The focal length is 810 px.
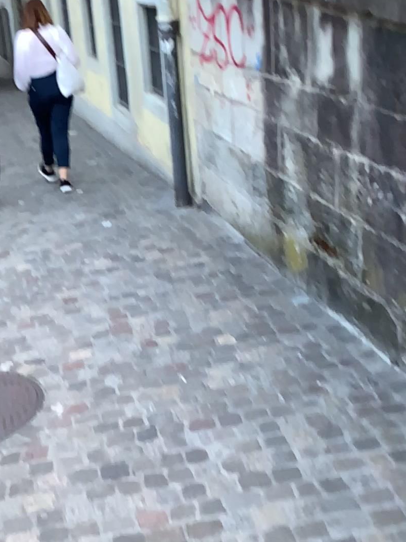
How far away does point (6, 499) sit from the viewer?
8.60 ft

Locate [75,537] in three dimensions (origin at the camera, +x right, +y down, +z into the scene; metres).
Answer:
(-0.38, 0.79, 2.40)

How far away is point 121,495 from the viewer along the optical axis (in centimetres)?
260

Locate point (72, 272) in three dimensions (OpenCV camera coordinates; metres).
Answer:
(-0.78, 0.01, 4.80)

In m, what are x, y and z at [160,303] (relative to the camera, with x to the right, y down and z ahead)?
(-0.22, 0.17, 4.19)

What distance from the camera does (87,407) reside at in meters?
3.21

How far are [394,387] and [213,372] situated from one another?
0.73m

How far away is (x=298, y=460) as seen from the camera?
2686mm

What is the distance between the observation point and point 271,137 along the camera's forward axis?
427cm

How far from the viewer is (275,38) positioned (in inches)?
157

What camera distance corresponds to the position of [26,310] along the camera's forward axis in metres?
4.30

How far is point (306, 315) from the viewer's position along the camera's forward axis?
12.7 ft

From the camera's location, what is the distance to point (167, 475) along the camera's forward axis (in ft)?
8.79
